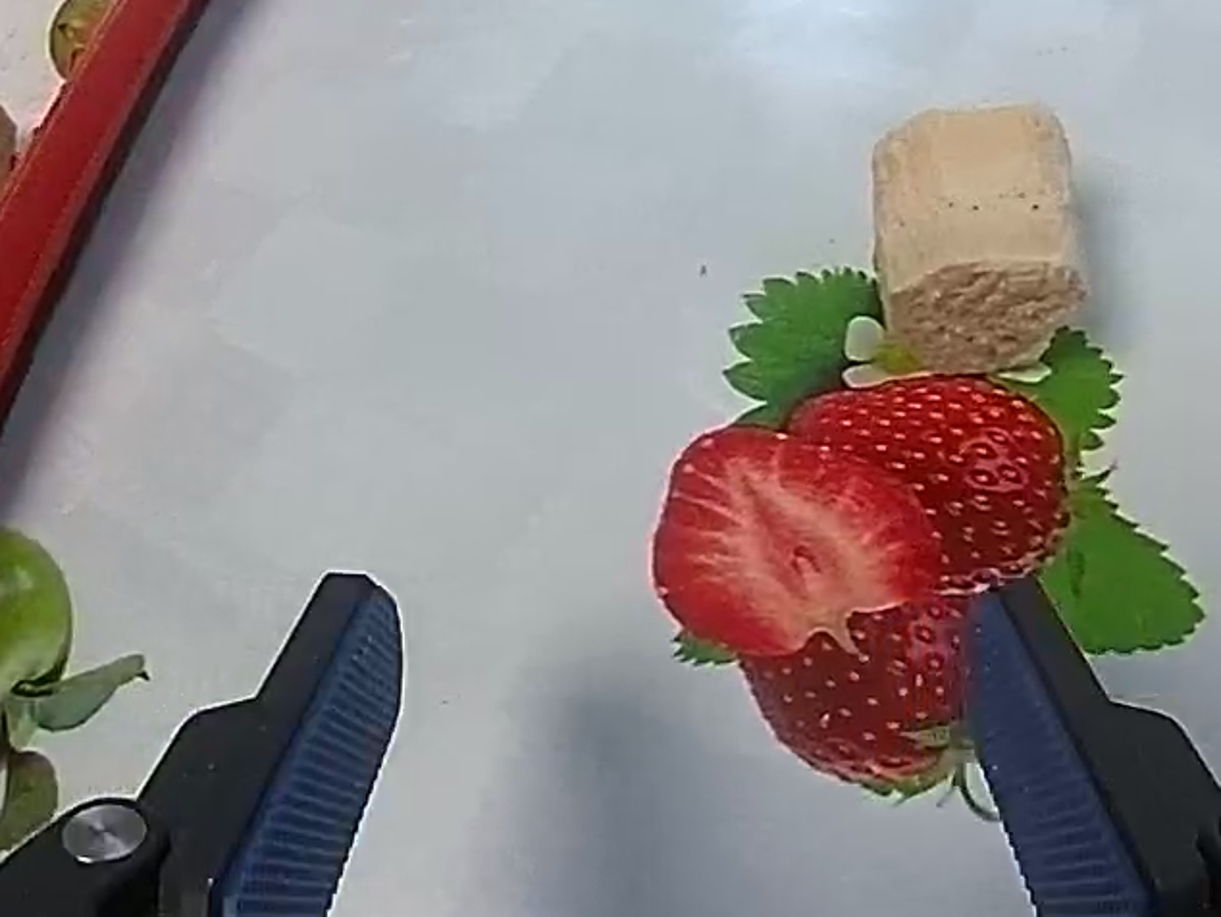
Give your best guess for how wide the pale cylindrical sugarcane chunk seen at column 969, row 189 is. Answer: Around 2.7 cm across.
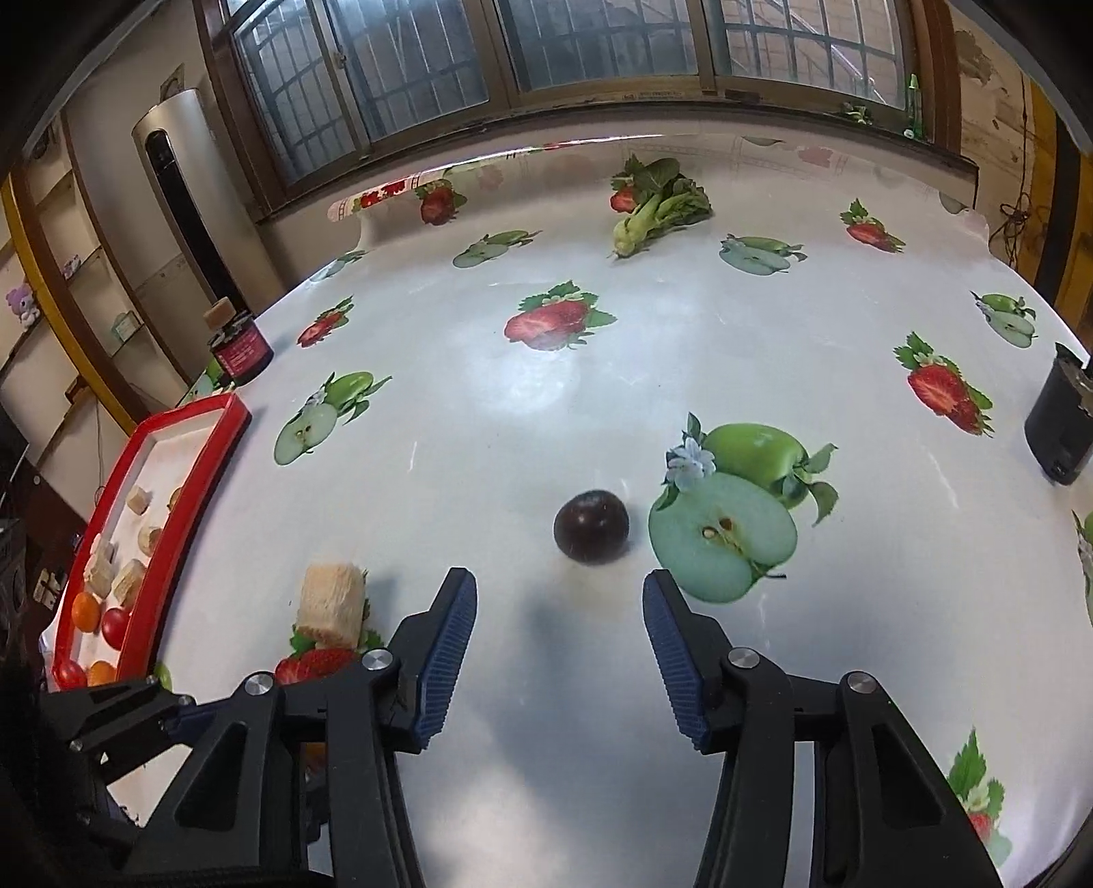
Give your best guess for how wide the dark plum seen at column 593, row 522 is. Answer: Around 2.7 cm across.
